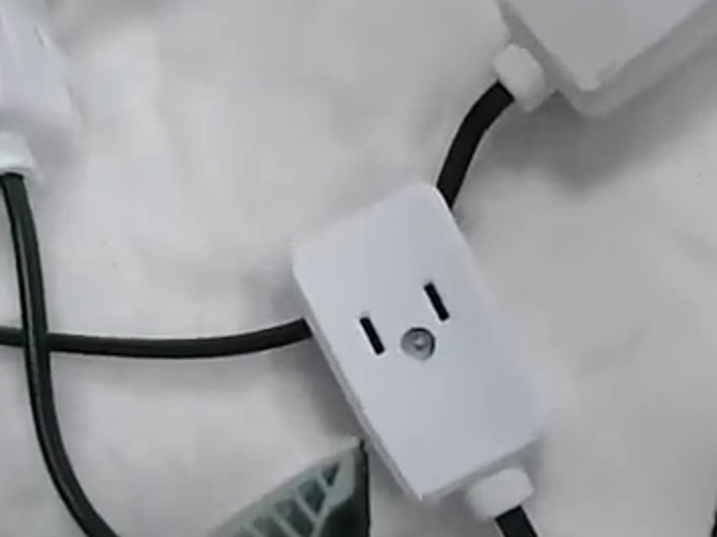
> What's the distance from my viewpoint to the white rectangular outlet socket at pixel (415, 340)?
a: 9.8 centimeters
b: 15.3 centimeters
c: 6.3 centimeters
b
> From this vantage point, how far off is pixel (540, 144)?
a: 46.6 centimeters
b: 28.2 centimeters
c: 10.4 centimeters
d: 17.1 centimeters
d
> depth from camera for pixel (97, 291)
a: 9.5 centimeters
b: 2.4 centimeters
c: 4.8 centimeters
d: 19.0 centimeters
d
